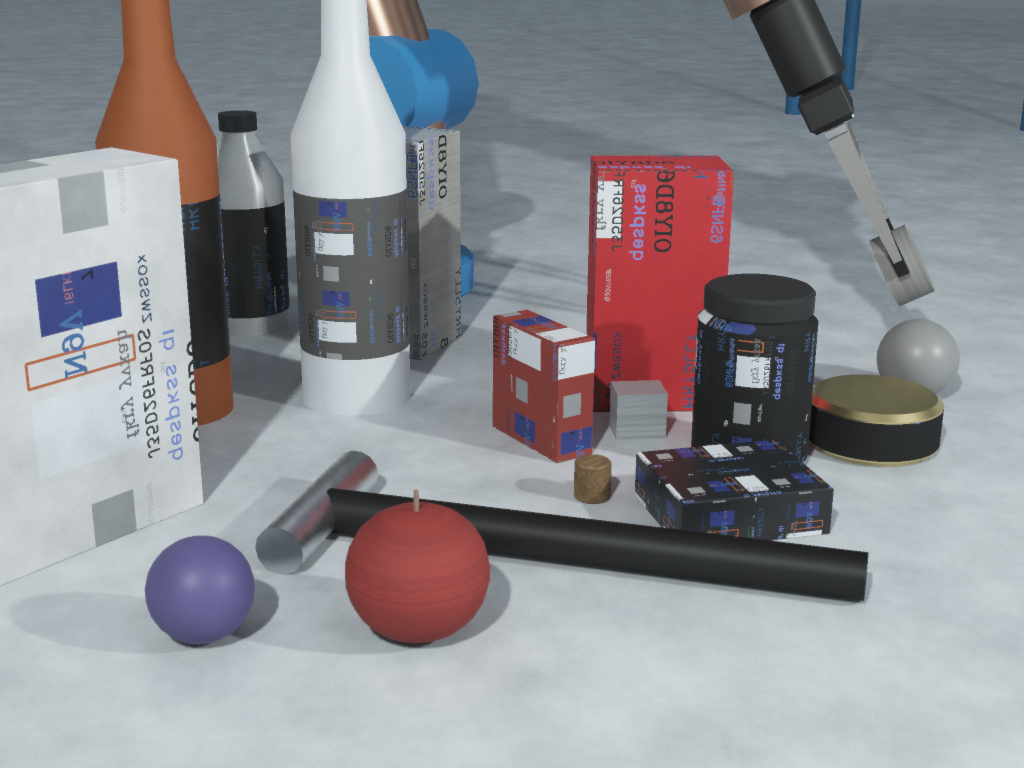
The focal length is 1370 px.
camera-to-hammer at (565,539) distance ... 0.712 m
depth at the surface at (601,114) ... 2.298 m
depth to the box at (734,491) ... 0.748 m
the jar at (755,362) camera range ... 0.808 m
